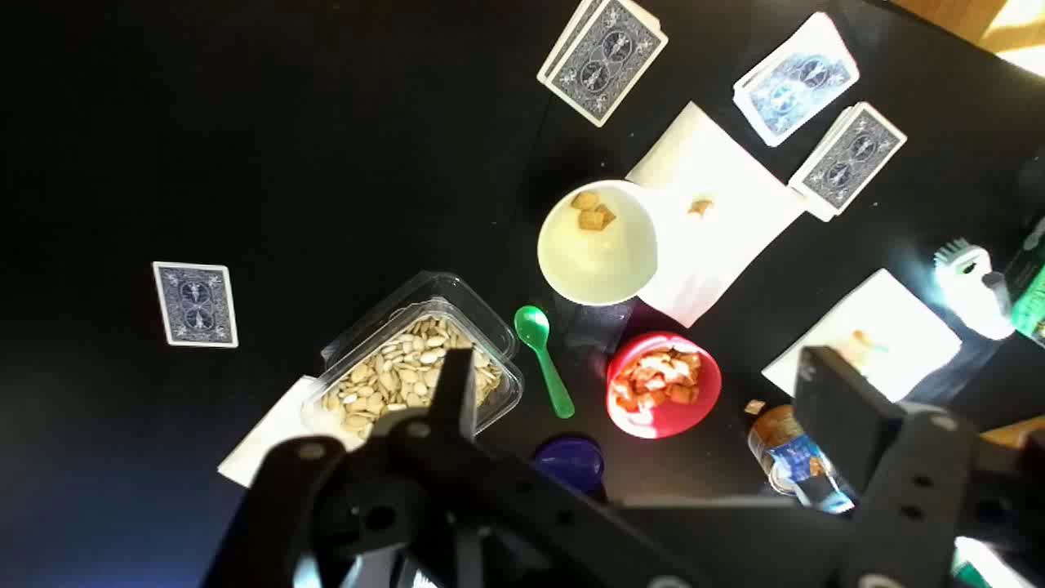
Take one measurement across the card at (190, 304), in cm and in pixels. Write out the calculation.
Real size ≈ 6.8 cm
Edge pixels: (160, 309), (232, 299)
Size in pixels = sqrt((232 - 160)^2 + (309 - 299)^2) = 73 px
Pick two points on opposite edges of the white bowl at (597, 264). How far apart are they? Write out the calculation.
Real size ≈ 11.3 cm
Edge pixels: (539, 264), (654, 226)
Size in pixels = sqrt((654 - 539)^2 + (264 - 226)^2) = 121 px
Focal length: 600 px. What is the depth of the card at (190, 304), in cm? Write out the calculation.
Depth = focal length * real size / size in pixels = 600 * 6.8 / 73 = 55.9 cm
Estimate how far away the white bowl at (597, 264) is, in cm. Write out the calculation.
Depth = focal length * real size / size in pixels = 600 * 11.3 / 121 = 56.0 cm
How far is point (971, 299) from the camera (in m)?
0.633
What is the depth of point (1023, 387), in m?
0.733
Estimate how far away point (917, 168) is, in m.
0.568
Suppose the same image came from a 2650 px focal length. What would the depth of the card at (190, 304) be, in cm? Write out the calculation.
Depth = focal length * real size / size in pixels = 2650 * 6.8 / 73 = 246.8 cm
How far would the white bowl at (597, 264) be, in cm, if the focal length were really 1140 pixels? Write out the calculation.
Depth = focal length * real size / size in pixels = 1140 * 11.3 / 121 = 106.5 cm
